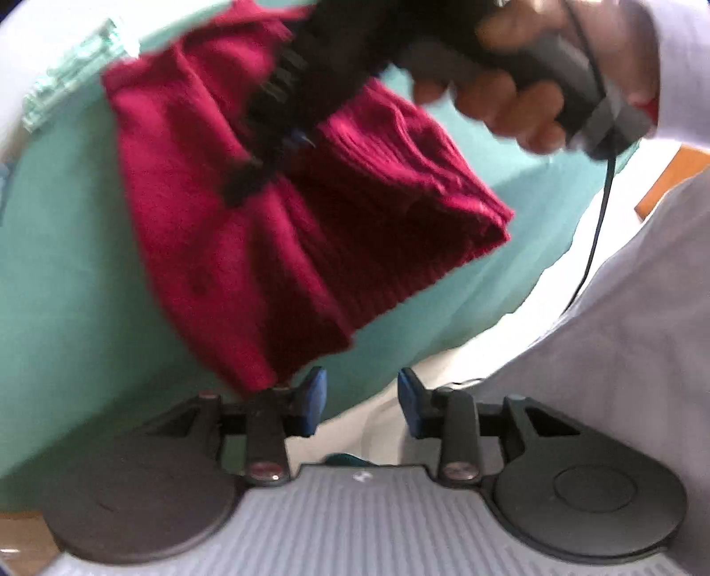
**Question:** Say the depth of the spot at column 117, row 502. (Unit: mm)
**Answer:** 37 mm

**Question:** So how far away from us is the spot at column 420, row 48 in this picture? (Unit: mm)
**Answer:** 99 mm

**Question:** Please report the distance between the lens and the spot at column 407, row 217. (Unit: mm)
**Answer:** 179 mm

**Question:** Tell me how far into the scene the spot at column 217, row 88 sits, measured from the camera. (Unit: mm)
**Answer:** 246 mm

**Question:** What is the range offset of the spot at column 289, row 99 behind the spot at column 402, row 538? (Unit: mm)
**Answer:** 74 mm

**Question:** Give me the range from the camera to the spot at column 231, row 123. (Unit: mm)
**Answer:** 226 mm

